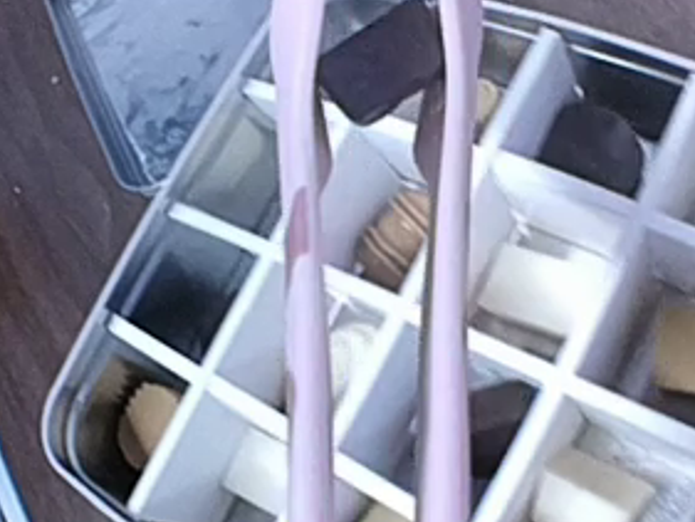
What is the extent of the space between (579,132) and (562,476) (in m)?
0.10

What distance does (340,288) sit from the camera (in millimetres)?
228

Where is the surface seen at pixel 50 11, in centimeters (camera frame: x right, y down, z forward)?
(-15.0, -12.9, 39.9)

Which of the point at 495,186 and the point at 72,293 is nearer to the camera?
the point at 495,186

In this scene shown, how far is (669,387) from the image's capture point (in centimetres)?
21.0

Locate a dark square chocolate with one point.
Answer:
[387, 63]

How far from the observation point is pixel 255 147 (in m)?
0.28

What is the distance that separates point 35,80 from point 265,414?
263 mm

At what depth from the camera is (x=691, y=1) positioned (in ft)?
0.89

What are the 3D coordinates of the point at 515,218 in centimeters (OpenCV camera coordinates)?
(5.0, -1.3, 24.5)

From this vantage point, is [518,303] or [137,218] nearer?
[518,303]

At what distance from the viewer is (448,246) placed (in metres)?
0.11

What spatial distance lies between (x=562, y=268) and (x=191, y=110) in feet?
0.58

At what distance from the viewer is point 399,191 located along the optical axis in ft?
0.90

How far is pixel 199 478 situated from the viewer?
0.802ft

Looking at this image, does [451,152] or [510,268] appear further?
[510,268]

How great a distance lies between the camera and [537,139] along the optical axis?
0.24 metres

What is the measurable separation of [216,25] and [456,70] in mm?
250
